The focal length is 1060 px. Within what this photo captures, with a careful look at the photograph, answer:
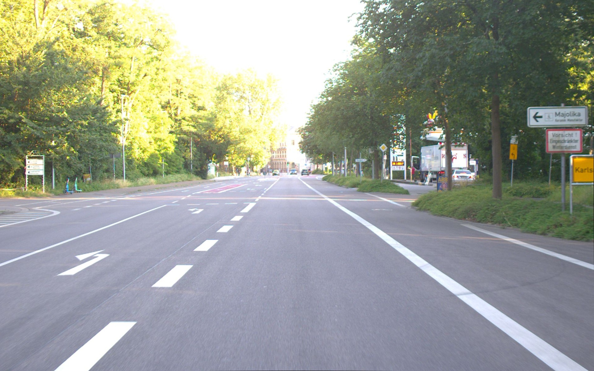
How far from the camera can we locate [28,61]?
7101cm

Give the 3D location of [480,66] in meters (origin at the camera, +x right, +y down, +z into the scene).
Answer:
(5.21, -3.22, 29.78)

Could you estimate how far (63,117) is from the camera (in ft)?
227

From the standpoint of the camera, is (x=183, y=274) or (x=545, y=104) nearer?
(x=183, y=274)

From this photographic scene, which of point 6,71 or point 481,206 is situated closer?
point 481,206

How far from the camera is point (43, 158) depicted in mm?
69349

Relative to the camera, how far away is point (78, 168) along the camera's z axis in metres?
78.2

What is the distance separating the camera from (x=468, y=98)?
30989mm

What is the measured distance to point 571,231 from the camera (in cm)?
2453

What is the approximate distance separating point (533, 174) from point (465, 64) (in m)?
42.2

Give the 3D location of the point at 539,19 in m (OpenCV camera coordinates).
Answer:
(6.36, -4.22, 27.64)

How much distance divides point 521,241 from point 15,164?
48.9 m

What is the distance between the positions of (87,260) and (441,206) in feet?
71.1

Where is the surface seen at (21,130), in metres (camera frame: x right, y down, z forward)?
(-18.65, -3.47, 72.29)

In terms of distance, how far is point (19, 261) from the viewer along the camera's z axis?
60.6 feet

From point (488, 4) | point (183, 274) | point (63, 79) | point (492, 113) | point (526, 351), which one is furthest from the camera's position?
point (63, 79)

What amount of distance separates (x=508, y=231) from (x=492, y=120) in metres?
6.99

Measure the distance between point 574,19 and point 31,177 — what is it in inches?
1835

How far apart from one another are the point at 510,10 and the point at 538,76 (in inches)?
78.5

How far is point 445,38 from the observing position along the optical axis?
28.4 meters

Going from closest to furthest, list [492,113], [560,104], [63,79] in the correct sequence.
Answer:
[560,104] < [492,113] < [63,79]

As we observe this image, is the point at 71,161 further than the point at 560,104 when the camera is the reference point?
Yes

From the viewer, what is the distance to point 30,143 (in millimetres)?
68163
